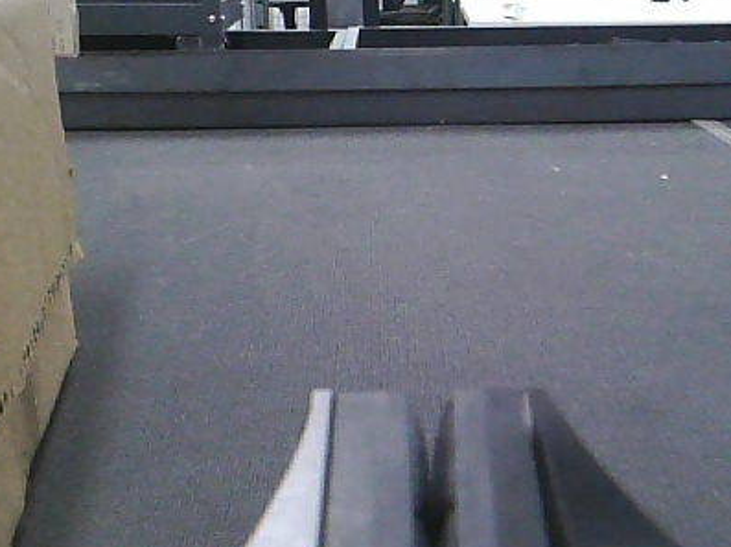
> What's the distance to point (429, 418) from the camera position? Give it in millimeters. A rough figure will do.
461
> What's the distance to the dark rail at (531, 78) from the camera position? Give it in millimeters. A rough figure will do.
947
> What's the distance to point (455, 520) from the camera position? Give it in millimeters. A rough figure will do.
87
